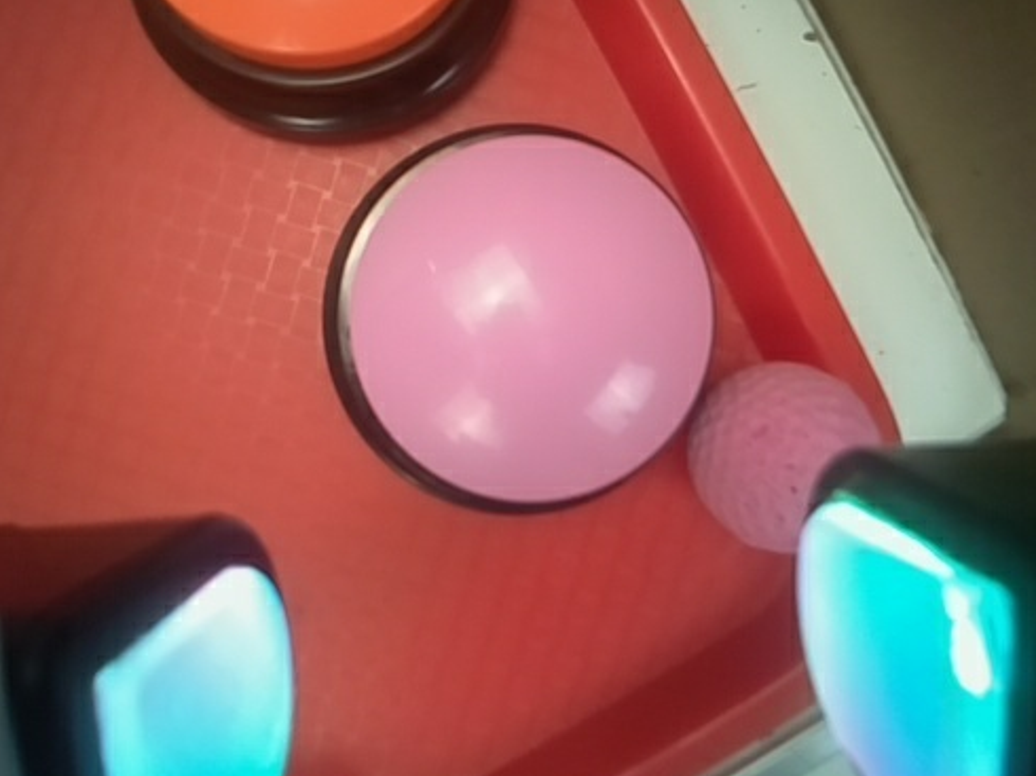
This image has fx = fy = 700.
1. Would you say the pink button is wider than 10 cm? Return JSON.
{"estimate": false}
